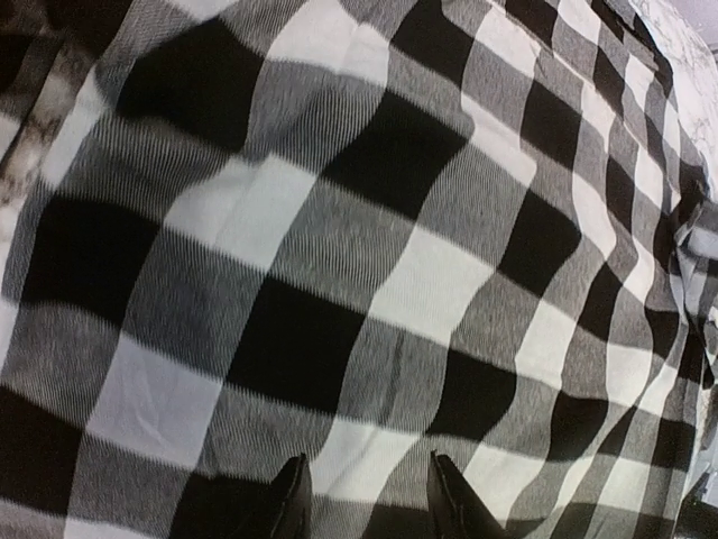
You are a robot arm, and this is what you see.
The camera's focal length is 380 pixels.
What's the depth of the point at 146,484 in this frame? 0.109 m
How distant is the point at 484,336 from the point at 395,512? 0.088 m
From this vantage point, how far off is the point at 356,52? 0.134 m
